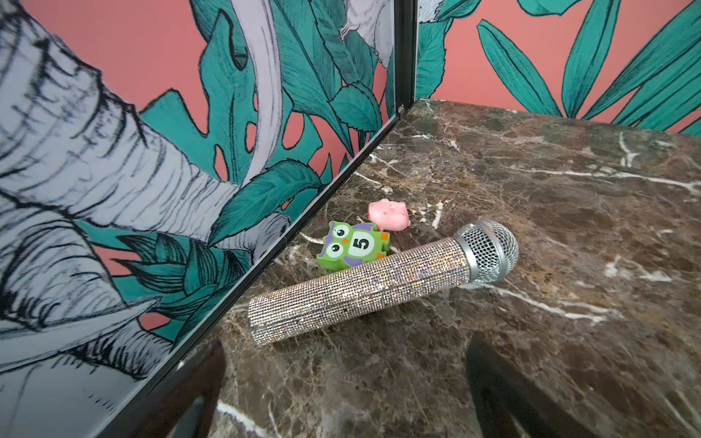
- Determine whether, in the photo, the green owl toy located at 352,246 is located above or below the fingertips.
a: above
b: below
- a
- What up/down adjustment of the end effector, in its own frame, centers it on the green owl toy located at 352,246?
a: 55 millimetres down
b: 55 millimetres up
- a
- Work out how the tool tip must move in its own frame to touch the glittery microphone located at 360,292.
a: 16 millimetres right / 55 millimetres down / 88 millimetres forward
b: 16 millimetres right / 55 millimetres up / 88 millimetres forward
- a
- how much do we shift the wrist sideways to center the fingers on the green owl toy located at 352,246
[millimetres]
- 12 millimetres right
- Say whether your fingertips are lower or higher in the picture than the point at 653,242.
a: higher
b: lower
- b
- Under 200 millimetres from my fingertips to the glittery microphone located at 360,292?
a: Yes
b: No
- a
